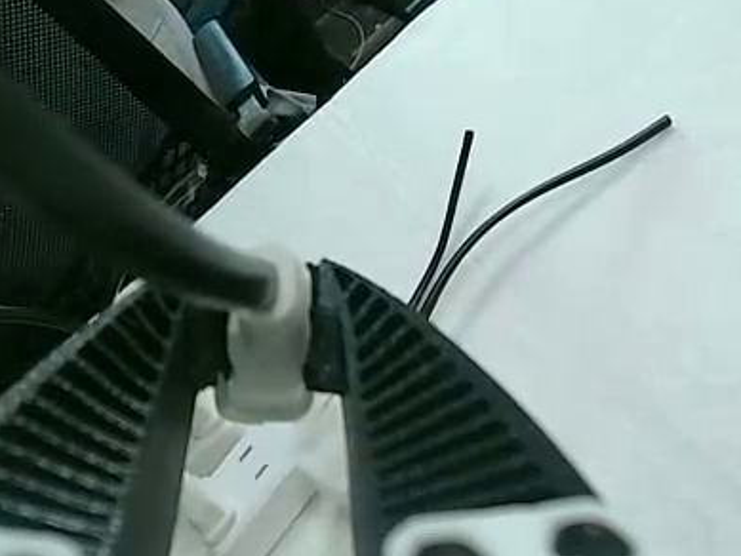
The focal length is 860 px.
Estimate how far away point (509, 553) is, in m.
0.075
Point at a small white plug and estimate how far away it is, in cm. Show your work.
Location: (269, 370)
Endpoints: (227, 335), (309, 335)
Apparent size = 309 - 227 = 82 px
Real size ≈ 1.2 cm
Depth = focal length × real size / apparent size = 860 × 1.2 / 82 = 12.6 cm
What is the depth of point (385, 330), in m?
0.114
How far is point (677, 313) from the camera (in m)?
0.263
